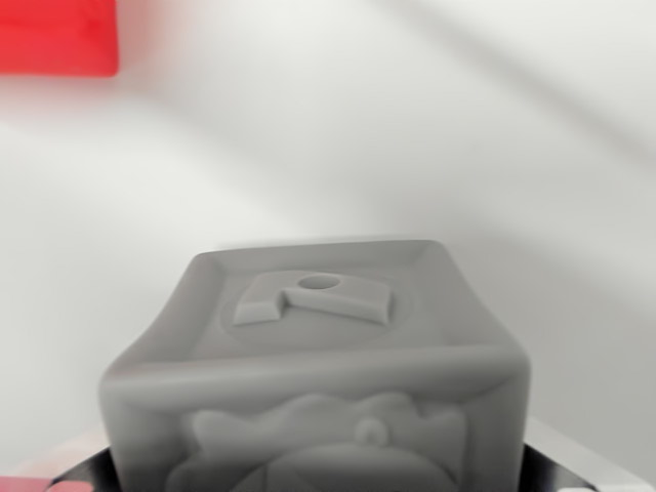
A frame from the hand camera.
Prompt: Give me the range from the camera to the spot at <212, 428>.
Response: about 7.1 centimeters

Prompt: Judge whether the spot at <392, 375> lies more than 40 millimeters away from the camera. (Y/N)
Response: Y

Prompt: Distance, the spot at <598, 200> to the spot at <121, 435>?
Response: about 10.8 centimeters

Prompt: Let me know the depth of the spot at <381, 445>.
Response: about 7.3 centimeters

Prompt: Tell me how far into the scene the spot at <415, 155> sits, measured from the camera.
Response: about 11.7 centimeters

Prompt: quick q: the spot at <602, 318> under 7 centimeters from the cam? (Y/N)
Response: N

